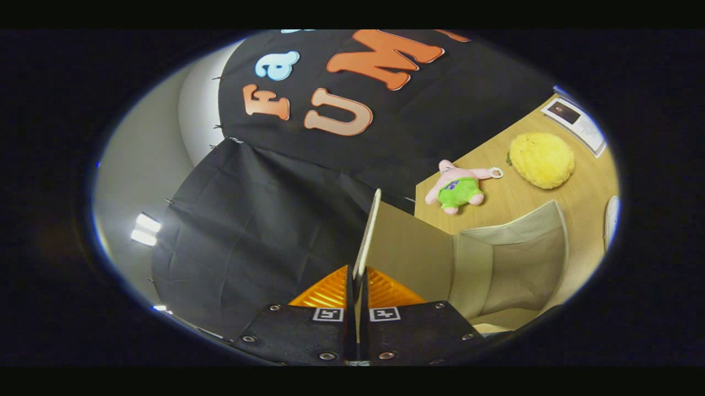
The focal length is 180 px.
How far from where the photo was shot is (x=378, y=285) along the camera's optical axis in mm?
107

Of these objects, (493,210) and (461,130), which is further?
(461,130)

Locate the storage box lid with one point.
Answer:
(368, 231)

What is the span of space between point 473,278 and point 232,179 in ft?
3.32

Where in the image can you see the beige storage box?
[512,269]

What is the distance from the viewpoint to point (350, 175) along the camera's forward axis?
3.250 ft

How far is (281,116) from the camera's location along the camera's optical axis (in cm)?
69.5

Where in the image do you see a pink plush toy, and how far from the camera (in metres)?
(459, 188), 0.411 metres

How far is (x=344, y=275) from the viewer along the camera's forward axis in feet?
0.40

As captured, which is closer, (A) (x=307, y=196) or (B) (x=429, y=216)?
(B) (x=429, y=216)

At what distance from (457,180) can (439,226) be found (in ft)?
0.60

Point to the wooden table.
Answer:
[584, 198]

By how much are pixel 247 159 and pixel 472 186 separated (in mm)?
1011

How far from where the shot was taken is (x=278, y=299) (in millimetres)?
645

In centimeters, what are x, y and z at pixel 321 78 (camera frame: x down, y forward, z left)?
(-54.7, 50.6, 13.1)

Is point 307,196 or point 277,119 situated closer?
point 277,119

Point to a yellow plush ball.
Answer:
[541, 159]

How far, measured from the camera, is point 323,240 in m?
0.87

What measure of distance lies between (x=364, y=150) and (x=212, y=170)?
79.7cm

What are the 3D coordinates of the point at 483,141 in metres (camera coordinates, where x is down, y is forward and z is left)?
(-0.291, 0.545, -0.505)

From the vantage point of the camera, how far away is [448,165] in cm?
53.7

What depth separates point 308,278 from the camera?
2.478ft
